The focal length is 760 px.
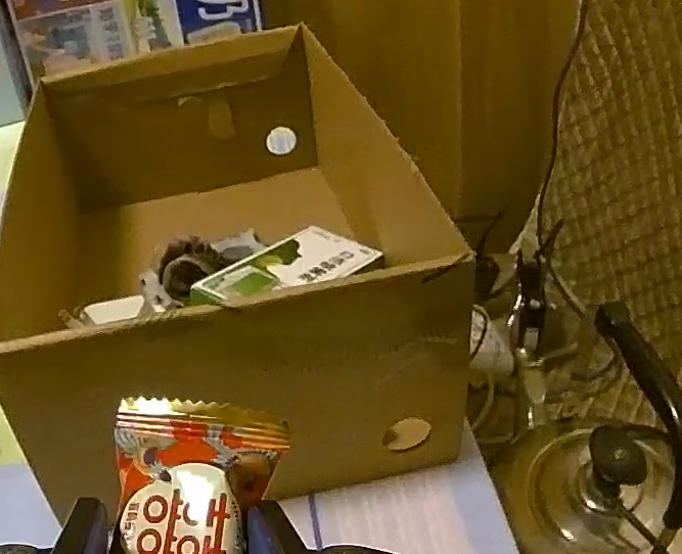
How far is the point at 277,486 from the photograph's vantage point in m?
0.36

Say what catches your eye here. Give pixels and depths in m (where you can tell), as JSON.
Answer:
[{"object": "red-wrapped snack", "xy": [186, 553], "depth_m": 0.126}, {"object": "box", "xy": [230, 384]}, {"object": "metal kettle", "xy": [601, 498], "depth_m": 0.519}]

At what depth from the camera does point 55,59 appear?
2.574ft

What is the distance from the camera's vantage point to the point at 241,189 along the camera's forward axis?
62.2cm

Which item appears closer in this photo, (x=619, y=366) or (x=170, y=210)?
(x=170, y=210)

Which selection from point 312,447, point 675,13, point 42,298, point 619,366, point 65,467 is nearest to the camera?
point 65,467

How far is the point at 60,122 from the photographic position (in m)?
0.56

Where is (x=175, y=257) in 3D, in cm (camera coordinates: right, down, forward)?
(-10.0, -1.2, 45.7)

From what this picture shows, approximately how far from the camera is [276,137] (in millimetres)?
616

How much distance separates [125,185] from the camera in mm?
603

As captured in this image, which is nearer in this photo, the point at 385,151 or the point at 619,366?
the point at 385,151

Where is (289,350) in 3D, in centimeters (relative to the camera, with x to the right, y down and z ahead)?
(-2.1, 3.0, 31.5)

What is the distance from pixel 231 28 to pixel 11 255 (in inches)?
20.08

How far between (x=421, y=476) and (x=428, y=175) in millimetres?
766

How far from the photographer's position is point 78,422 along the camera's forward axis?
0.31m

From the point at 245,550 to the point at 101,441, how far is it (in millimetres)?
214

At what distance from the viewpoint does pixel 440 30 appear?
977mm

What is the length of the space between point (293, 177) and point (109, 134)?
15.5cm
